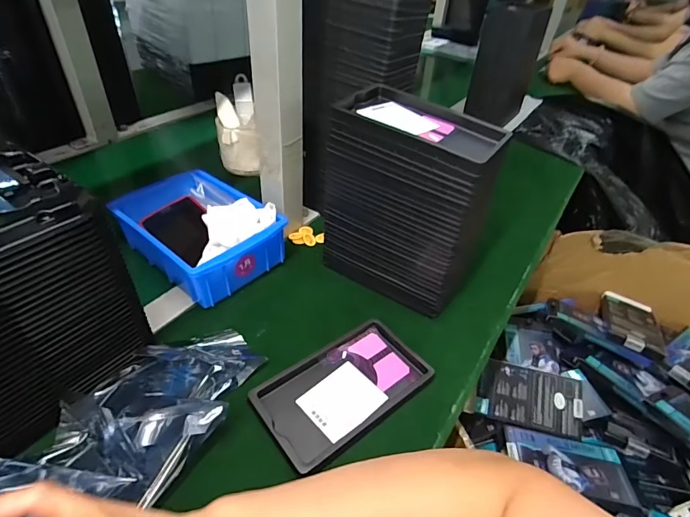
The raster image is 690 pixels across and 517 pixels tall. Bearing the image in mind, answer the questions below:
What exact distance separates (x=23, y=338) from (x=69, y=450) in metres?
0.098

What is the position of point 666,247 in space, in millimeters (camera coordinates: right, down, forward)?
(659, -23, 827)

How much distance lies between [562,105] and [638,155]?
246 millimetres

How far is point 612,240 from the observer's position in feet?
2.760

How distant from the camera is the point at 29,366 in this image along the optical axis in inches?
12.57

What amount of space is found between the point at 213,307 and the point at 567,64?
131.7 cm

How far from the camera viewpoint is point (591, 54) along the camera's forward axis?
1422 millimetres

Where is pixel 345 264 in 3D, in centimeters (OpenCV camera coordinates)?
(0.1, 0.7, 50.6)

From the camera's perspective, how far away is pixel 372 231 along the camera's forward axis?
0.455 m

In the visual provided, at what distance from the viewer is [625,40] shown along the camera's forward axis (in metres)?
1.767

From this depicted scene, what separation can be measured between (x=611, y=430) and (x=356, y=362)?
1.720 ft

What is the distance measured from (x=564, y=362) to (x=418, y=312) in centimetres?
46.6

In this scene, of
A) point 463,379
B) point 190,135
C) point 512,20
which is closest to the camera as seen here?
point 463,379

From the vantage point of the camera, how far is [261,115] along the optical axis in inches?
18.68

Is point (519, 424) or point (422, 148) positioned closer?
point (422, 148)

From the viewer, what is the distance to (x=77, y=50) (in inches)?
26.08

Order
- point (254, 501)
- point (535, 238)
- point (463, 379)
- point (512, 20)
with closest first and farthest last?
point (254, 501), point (463, 379), point (535, 238), point (512, 20)

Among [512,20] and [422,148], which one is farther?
[512,20]

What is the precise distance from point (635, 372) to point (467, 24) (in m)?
1.519

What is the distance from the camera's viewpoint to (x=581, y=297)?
3.140ft

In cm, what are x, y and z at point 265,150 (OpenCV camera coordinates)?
(-9.7, -13.4, 49.9)

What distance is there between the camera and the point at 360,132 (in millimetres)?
390

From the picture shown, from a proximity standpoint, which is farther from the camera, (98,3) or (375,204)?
(98,3)
